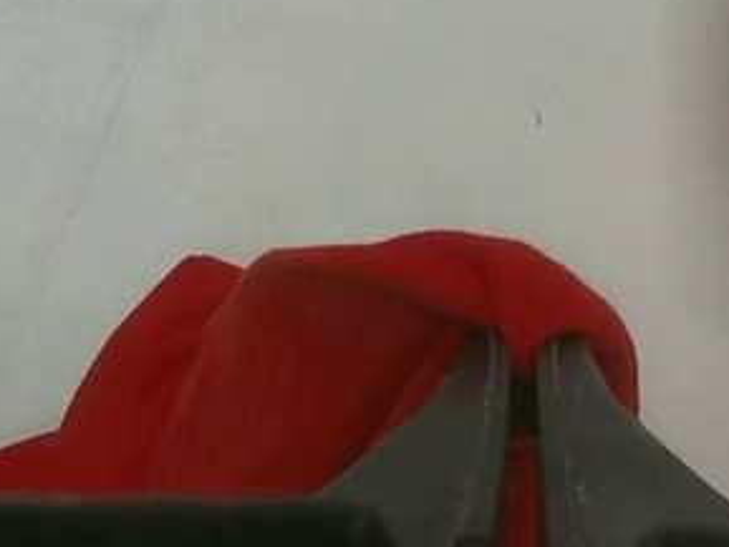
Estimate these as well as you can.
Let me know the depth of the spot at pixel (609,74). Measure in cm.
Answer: About 53.5 centimetres from the camera.
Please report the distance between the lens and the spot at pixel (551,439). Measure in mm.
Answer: Around 97 millimetres.
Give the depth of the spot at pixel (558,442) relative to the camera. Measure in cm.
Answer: It's roughly 9.5 centimetres from the lens.
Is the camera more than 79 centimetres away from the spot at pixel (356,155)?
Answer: nope
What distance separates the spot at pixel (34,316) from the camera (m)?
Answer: Estimated at 0.452 metres.
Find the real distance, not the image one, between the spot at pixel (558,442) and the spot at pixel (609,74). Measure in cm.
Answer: Close to 47.3 centimetres.
